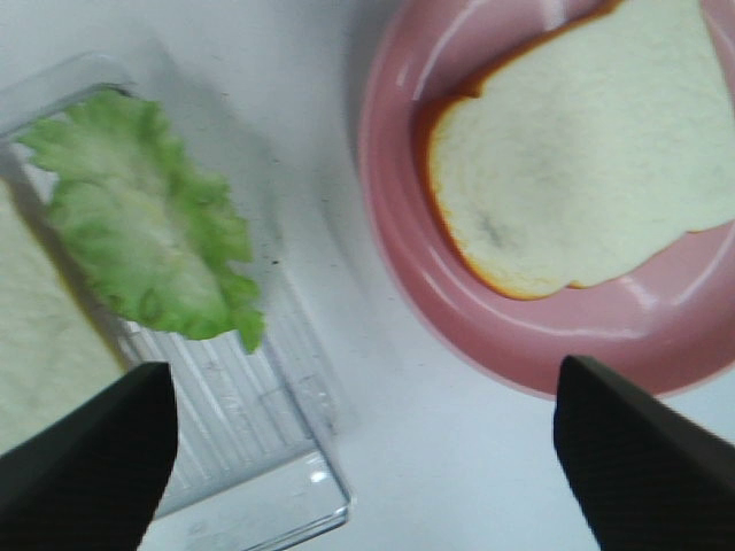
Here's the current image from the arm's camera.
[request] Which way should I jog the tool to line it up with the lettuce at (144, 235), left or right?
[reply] Left
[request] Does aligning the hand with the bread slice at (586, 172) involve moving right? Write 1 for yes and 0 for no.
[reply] 1
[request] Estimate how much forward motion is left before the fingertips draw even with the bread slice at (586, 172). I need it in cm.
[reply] 12.8 cm
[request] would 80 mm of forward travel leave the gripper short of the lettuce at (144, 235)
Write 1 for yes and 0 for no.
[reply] 1
